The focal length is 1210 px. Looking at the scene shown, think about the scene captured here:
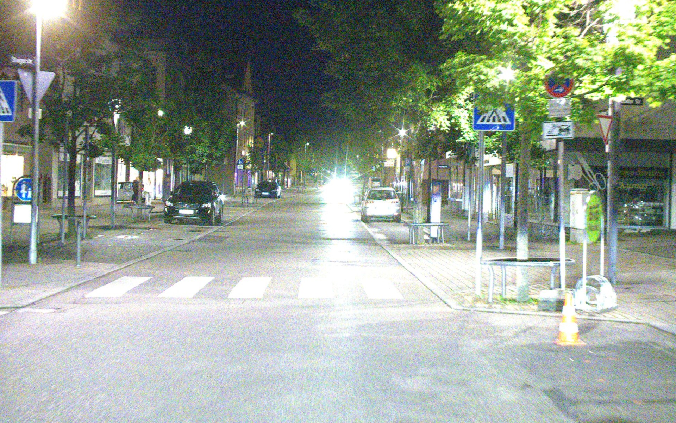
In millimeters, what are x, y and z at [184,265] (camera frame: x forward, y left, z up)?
(24316, 3044, -1177)

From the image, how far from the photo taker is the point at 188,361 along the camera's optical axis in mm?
11037

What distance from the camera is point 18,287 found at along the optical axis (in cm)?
1805

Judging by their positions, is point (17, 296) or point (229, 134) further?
point (229, 134)

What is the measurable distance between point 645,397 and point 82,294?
10.6 metres

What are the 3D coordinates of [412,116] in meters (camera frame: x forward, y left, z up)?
(32.60, -2.08, 2.43)

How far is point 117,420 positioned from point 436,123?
23854 millimetres

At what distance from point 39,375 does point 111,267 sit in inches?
520

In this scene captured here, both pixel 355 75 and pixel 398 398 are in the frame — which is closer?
pixel 398 398

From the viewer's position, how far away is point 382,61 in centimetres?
3132

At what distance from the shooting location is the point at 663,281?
19515 millimetres

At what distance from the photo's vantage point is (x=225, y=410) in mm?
8494

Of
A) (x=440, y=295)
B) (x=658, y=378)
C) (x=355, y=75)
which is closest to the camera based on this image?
(x=658, y=378)

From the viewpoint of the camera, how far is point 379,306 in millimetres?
16122

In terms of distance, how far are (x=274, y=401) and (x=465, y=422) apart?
4.93 ft

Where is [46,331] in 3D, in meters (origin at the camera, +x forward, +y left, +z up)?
(13.19, 3.16, -1.35)

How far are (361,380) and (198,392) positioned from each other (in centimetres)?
139

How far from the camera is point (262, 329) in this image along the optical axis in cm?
1351

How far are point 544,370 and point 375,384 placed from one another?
5.40ft

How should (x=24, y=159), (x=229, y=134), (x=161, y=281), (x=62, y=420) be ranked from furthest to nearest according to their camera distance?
(x=229, y=134) → (x=24, y=159) → (x=161, y=281) → (x=62, y=420)

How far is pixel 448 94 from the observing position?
3428 centimetres

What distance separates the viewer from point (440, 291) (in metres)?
18.7

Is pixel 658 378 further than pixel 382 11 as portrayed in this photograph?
No
